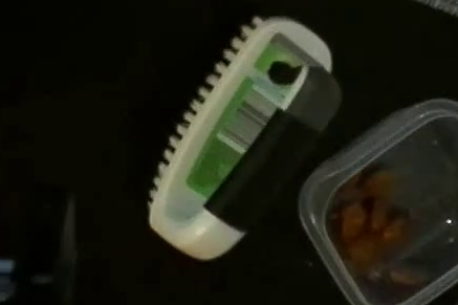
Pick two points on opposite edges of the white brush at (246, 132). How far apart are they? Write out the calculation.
True size ≈ 10.4 cm
Endpoints: (172, 245), (313, 33)
Apparent size = √((313 - 172)² + (245 - 33)²) = 255 px
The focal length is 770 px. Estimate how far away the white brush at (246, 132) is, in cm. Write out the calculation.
Distance from the camera = focal length × true size / apparent size = 770 × 10.4 / 255 = 31.4 cm
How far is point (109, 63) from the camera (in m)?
0.32
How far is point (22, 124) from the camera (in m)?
0.32
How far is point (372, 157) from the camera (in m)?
0.33
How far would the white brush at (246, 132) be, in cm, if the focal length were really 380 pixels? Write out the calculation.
Distance from the camera = focal length × true size / apparent size = 380 × 10.4 / 255 = 15.5 cm
